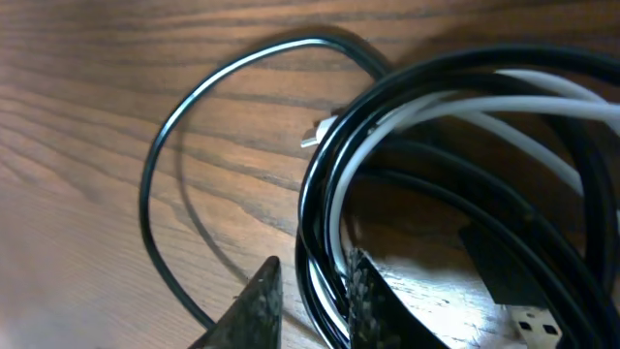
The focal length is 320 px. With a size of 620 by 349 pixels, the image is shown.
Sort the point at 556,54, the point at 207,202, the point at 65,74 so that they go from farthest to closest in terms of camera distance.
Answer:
the point at 65,74
the point at 207,202
the point at 556,54

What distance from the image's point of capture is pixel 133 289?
7.29 inches

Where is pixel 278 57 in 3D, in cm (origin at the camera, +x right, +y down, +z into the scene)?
(-1.0, -4.0, 10.8)

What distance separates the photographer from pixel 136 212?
0.17 meters

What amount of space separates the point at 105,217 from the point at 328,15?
171 millimetres

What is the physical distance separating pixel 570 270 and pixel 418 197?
3.8cm

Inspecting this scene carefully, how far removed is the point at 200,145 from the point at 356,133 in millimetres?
75

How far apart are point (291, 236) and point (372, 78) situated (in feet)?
0.21

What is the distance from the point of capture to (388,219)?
99 millimetres

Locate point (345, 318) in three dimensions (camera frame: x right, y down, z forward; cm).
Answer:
(1.2, 4.6, 10.0)

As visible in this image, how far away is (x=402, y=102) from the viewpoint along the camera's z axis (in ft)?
0.27

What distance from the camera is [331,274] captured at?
0.327 feet

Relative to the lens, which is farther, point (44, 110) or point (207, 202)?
point (44, 110)

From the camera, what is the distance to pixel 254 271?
13.3cm

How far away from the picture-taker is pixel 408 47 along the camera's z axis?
0.09m

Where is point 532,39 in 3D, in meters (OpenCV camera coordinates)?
(0.054, -0.032, 0.074)

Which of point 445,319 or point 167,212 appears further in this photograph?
point 167,212

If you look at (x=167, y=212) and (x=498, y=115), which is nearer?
(x=498, y=115)

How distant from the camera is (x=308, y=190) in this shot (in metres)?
0.10

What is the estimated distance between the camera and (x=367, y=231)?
0.10m

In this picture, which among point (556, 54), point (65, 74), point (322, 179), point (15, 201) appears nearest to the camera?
point (556, 54)

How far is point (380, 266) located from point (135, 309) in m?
0.16

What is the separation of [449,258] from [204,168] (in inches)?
3.93
